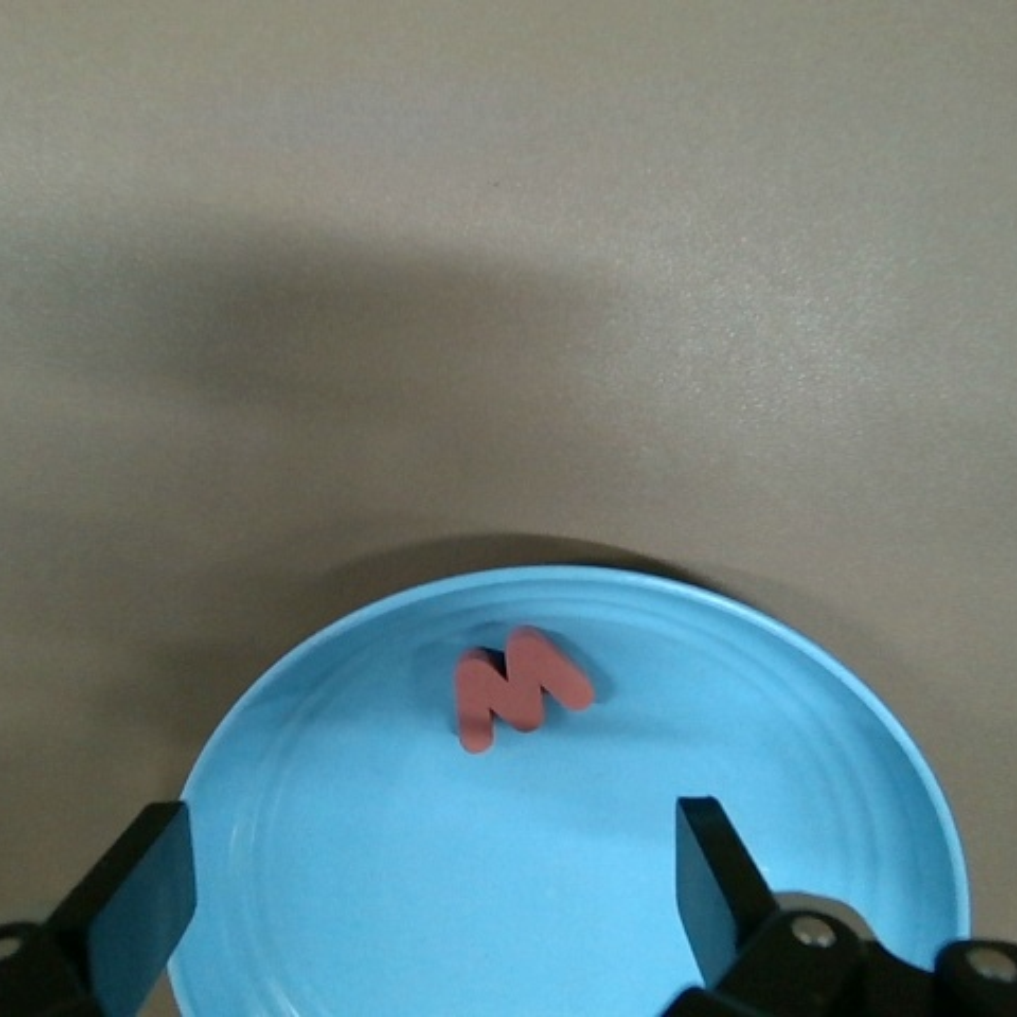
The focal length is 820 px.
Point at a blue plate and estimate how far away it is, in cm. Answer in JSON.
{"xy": [388, 869], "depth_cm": 22.2}
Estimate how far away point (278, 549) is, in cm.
20.8
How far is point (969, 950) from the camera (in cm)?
9.8
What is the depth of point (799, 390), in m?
0.19
